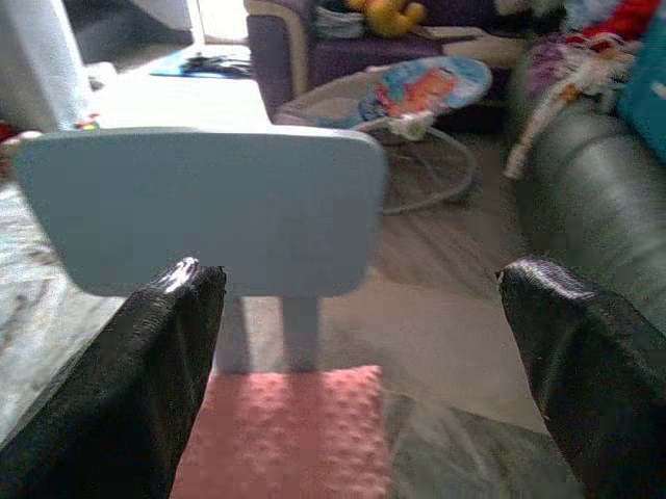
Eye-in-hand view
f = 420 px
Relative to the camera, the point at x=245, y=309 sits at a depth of 0.49m.
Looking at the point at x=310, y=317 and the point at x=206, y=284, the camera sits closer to the point at x=206, y=284.
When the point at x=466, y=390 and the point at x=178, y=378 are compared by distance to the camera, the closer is the point at x=178, y=378.
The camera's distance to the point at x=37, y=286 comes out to 1.05m.
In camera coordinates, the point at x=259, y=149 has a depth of 0.38m.
